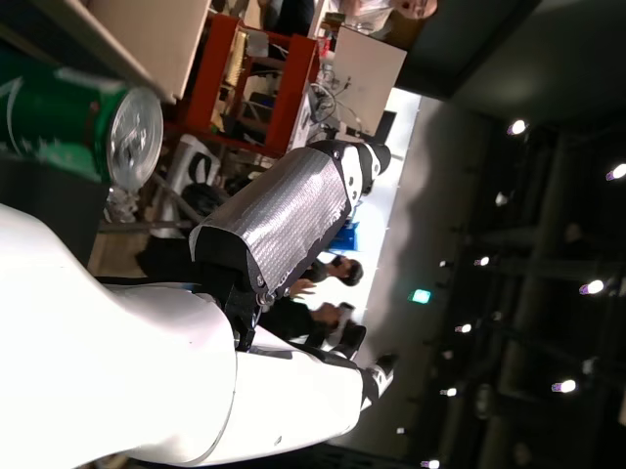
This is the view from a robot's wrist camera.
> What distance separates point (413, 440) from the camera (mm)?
5703mm.
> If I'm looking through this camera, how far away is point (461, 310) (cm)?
570.2cm.
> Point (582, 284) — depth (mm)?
4092mm.
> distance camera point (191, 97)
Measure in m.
1.350m.
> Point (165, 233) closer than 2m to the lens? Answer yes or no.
Yes.
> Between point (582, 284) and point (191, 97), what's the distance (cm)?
441.1cm.
